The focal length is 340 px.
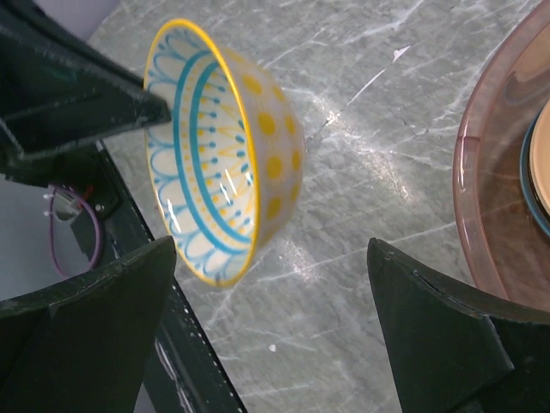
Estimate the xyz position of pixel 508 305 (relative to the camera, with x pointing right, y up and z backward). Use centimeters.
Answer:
(5.4, -2.4, -8.0)

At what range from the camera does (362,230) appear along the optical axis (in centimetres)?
38.6

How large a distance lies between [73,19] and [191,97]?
2.148ft

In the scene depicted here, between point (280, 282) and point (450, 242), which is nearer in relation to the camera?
point (450, 242)

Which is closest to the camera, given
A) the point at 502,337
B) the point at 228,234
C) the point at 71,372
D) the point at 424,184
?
the point at 502,337

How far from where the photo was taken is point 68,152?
1.736 ft

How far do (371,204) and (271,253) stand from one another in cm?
13.6

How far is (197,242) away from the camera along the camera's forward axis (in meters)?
0.19

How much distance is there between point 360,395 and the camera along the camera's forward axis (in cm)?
35.7

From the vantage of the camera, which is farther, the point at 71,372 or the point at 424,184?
the point at 424,184

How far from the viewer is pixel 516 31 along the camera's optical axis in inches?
8.36

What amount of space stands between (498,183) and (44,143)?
38.4cm

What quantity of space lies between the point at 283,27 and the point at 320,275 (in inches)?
13.74

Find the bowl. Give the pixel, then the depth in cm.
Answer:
(219, 155), 20.6 cm

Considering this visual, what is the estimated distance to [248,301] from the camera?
1.404ft

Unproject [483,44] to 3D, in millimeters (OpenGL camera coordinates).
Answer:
(222, 176, -368)

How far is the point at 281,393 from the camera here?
39.2 cm

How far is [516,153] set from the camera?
0.34 metres
